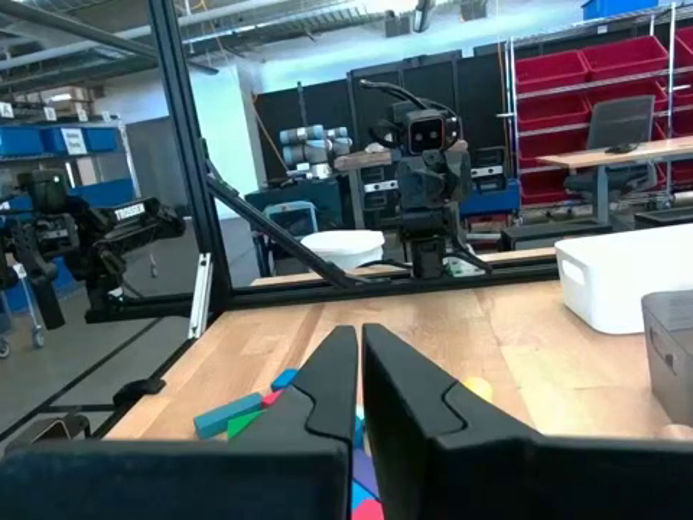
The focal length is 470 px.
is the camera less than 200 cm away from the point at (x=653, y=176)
No.

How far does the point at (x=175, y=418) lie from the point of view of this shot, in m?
Approx. 0.487 m.

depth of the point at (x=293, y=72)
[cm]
Approx. 457.3 cm.

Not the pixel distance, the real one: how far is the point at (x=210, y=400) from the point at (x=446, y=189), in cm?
Approx. 36.8 cm.

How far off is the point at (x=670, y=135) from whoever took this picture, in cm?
Approx. 357.8 cm.

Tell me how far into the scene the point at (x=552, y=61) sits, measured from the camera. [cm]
Approx. 365.8 cm.

